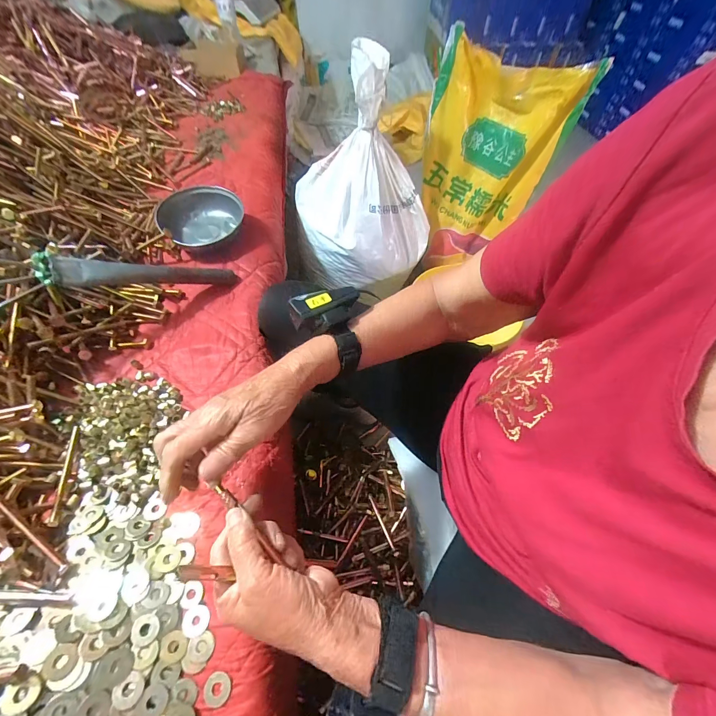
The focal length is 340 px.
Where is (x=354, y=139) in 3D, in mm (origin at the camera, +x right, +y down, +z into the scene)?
(-8, -455, 702)

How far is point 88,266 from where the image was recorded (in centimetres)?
41.2

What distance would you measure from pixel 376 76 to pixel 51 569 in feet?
2.713

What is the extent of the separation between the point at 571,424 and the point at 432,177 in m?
0.765

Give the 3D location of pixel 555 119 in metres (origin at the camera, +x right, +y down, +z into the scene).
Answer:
(0.376, -0.454, 0.642)

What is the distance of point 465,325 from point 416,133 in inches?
66.73

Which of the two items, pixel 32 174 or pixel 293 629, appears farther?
pixel 32 174

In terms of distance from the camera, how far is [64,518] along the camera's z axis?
0.336 m

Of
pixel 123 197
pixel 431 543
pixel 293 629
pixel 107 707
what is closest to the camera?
pixel 293 629

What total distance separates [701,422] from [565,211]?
15.4 cm

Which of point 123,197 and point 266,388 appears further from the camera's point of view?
point 123,197

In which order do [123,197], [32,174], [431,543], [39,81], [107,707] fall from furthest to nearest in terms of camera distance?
[39,81], [123,197], [32,174], [431,543], [107,707]

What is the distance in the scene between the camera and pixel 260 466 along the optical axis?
38.4cm

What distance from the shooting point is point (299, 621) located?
231mm

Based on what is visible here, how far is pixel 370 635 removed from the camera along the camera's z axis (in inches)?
9.56

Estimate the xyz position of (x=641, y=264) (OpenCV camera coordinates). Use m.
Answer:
(0.175, -0.058, 0.208)

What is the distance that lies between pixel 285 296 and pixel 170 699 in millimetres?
410

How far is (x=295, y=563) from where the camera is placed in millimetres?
276

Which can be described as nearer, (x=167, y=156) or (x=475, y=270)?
(x=475, y=270)

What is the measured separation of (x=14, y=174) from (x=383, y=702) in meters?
0.795

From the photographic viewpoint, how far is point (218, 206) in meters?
0.610

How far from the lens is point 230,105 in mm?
964

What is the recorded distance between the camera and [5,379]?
1.194 feet
